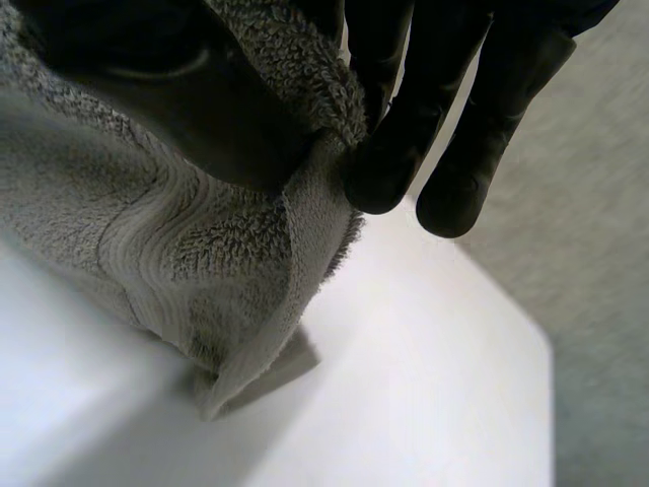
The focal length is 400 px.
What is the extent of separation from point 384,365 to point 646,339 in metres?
0.521

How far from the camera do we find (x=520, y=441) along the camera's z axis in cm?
45.2

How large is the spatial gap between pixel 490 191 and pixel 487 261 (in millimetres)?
128

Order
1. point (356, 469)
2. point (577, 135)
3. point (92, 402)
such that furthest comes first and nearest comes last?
point (577, 135), point (356, 469), point (92, 402)

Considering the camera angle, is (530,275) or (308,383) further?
(530,275)

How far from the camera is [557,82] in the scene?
0.590 m

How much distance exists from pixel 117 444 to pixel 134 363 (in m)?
0.049

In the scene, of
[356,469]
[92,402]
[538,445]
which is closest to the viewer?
[92,402]

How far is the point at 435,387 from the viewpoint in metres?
0.424

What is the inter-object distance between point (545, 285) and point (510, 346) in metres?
0.160

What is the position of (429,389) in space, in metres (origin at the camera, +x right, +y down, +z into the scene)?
(0.113, 0.155, 0.416)

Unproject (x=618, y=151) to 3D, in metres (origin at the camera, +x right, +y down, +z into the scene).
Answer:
(0.436, -0.130, 0.581)

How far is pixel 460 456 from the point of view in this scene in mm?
379

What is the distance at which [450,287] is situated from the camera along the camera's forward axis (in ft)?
2.000

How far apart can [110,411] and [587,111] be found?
69.0cm

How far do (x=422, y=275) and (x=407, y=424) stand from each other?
0.259 m

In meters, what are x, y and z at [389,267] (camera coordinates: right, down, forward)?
(0.094, 0.037, 0.548)

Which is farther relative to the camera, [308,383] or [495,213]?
[495,213]

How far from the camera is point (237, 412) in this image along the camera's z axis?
0.279 meters

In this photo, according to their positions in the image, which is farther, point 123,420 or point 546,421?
point 546,421

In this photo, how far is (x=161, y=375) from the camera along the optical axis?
0.867ft

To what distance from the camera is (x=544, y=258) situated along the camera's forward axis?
675 millimetres

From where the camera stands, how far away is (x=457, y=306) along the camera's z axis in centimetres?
58.0
